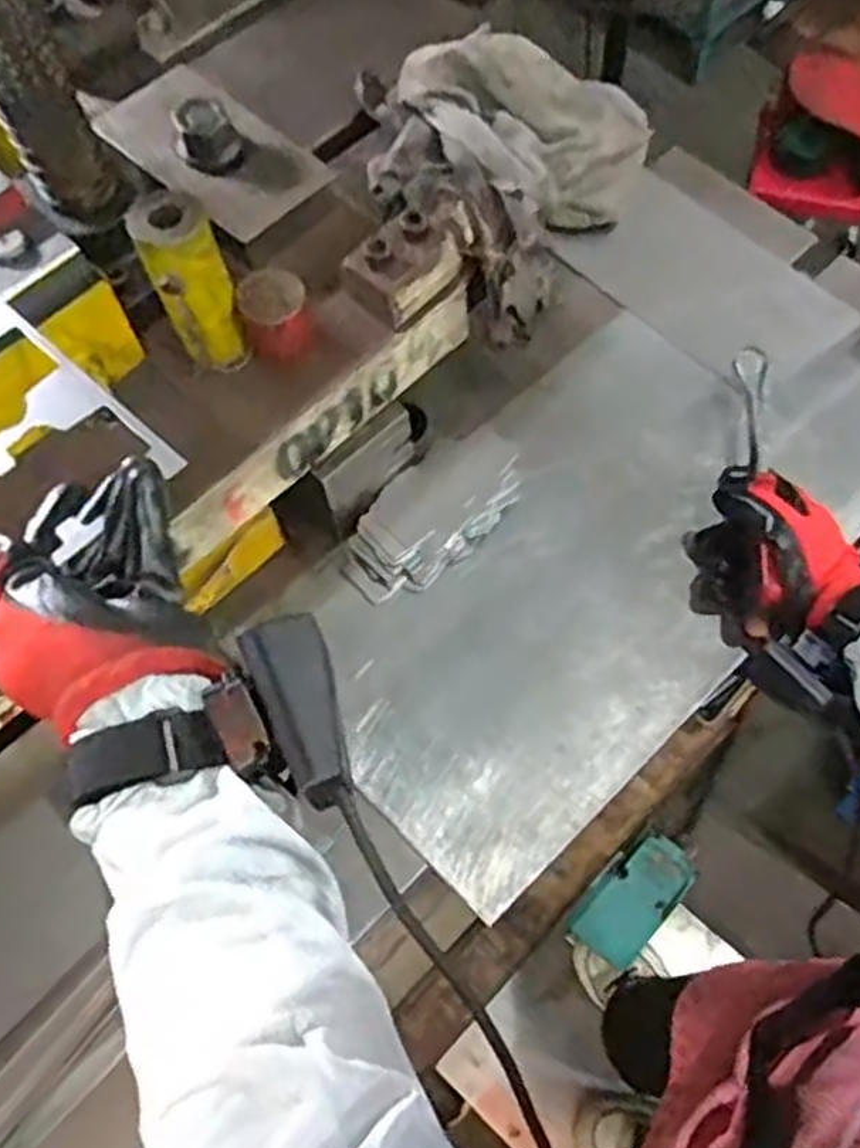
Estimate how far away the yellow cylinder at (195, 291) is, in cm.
53.2
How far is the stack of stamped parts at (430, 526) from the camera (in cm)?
66.9
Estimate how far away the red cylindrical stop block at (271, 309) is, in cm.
55.0
